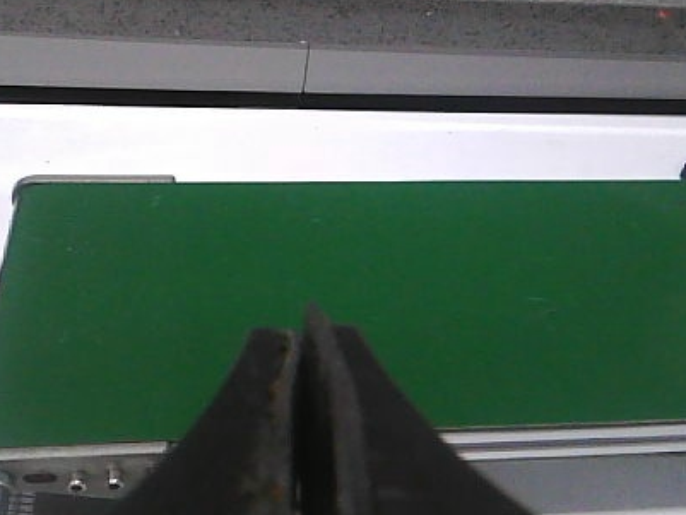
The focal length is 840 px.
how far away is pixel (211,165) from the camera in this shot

~53.8 cm

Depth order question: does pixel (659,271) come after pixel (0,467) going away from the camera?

yep

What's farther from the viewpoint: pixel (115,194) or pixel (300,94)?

pixel (300,94)

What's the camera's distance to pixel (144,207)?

~40.7 cm

